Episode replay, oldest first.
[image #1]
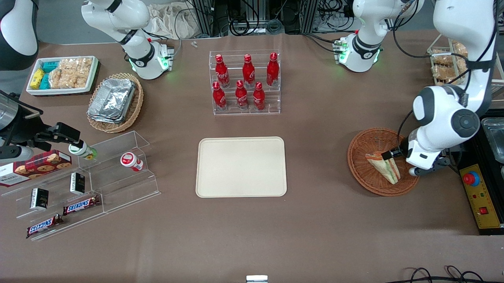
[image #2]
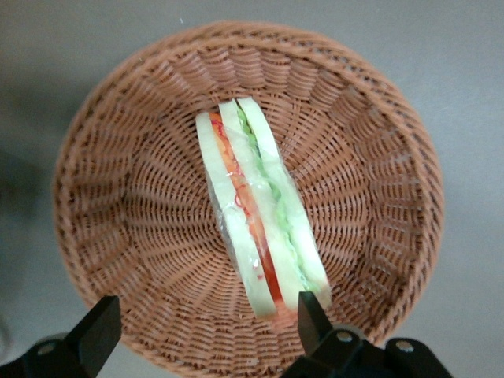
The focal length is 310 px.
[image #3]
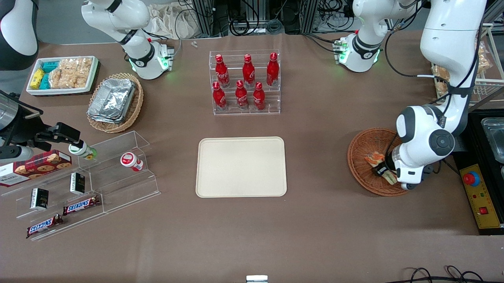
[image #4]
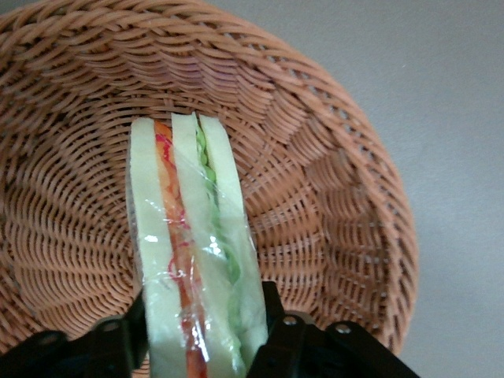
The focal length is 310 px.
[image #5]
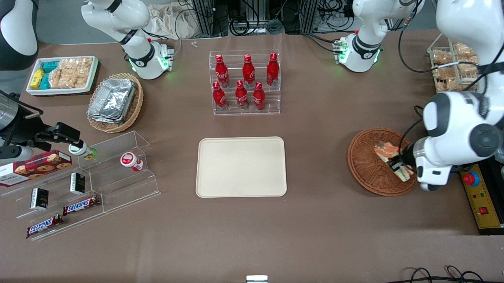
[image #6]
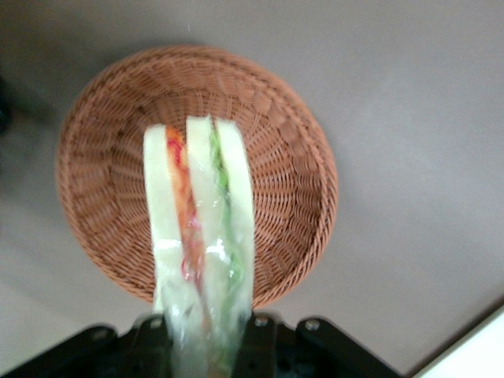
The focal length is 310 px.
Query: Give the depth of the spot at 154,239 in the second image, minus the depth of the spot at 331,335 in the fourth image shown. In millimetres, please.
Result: 171
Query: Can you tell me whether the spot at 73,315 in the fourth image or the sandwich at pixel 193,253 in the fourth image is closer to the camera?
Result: sandwich at pixel 193,253 in the fourth image
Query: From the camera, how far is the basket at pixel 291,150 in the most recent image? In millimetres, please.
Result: 326
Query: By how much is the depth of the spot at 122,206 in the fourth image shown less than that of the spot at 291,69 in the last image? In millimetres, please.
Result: 119
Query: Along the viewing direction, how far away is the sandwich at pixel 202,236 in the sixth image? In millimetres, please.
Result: 136
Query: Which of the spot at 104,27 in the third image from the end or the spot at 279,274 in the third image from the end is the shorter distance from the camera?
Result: spot at 104,27 in the third image from the end
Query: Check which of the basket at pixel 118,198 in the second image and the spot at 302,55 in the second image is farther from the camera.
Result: basket at pixel 118,198 in the second image
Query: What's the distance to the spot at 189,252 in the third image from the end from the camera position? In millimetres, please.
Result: 127
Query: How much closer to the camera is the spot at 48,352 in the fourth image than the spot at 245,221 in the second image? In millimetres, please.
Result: 70
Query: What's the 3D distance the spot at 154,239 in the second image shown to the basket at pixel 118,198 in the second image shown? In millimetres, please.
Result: 49
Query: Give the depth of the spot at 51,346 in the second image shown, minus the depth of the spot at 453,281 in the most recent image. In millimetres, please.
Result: -282
